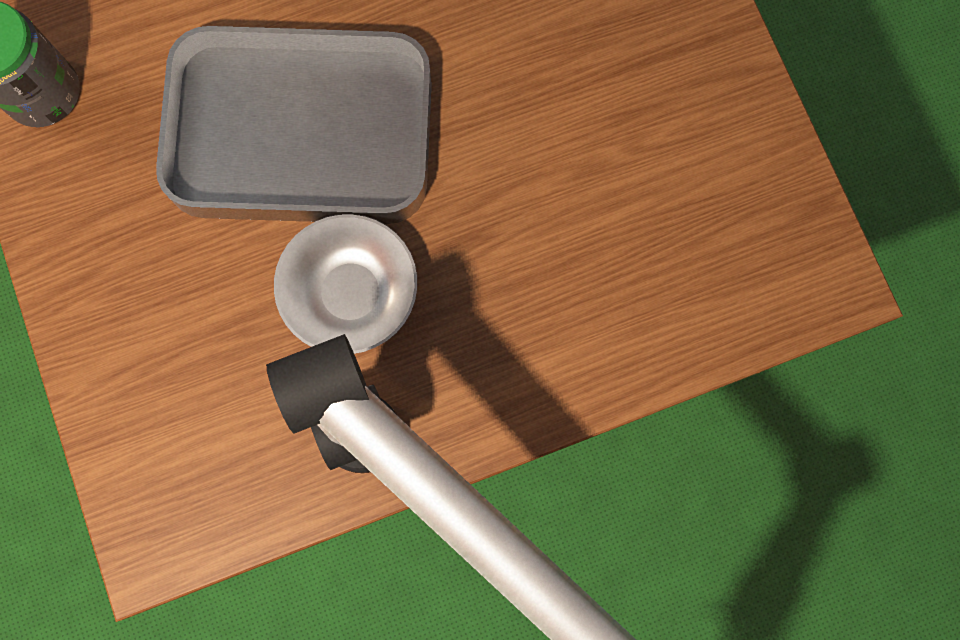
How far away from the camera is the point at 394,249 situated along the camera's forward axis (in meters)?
1.07

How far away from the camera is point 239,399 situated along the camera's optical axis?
1071 mm

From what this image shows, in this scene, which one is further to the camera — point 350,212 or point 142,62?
point 142,62

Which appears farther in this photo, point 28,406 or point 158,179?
point 28,406

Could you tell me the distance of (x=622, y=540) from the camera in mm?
1719

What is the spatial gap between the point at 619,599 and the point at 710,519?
0.683 ft

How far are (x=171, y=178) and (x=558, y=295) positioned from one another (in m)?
0.45

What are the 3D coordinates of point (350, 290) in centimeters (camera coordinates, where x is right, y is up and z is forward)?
(-14.1, 3.2, 109.0)

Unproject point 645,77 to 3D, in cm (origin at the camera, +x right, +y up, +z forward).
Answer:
(18.8, 27.6, 114.2)

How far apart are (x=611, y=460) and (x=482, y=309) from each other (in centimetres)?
73.8

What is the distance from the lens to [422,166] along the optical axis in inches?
42.42

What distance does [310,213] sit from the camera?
1.08 meters

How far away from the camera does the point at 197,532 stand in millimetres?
1045

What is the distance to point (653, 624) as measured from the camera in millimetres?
1693

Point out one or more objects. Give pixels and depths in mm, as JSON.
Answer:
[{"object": "bowl", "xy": [345, 282], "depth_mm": 1092}]

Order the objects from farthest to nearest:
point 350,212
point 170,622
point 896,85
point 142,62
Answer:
1. point 896,85
2. point 170,622
3. point 142,62
4. point 350,212

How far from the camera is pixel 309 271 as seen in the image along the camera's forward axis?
42.81 inches

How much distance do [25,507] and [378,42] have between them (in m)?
1.10
